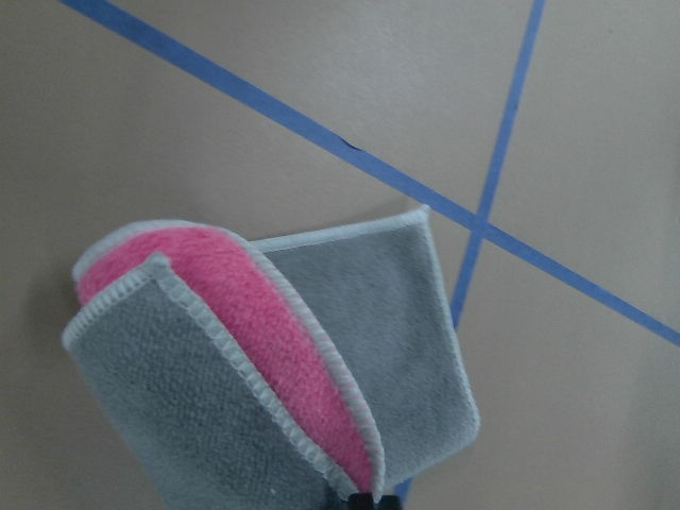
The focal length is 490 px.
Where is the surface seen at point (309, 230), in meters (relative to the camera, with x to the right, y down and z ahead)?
(-0.015, -0.013, 0.239)

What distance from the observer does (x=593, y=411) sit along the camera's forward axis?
347 millimetres

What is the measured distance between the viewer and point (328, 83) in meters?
0.245

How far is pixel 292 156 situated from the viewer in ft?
0.773

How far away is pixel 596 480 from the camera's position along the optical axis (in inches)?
13.70

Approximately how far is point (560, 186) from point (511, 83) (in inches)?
3.02

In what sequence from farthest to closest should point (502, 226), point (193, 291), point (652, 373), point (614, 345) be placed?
point (652, 373), point (614, 345), point (502, 226), point (193, 291)

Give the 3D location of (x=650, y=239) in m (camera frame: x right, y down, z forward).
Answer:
(0.243, -0.014, 0.385)

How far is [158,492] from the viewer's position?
0.193 meters

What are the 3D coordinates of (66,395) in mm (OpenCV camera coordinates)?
(-105, 53, 188)

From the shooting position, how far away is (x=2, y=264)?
179 millimetres

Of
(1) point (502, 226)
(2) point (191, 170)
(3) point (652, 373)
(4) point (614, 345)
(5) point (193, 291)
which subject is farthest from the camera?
(3) point (652, 373)

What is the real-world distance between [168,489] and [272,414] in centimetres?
5.6

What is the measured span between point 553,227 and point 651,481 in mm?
228

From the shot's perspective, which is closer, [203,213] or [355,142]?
[203,213]

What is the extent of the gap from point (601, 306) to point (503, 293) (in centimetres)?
10.2

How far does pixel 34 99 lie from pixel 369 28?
0.161m

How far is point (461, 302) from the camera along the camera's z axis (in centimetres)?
28.4

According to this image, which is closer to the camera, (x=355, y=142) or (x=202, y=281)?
(x=202, y=281)

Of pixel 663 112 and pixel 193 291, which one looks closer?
pixel 193 291

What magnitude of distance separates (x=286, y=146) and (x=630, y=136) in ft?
0.938

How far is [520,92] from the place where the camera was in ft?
1.030

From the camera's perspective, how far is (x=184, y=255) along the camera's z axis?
7.15 inches
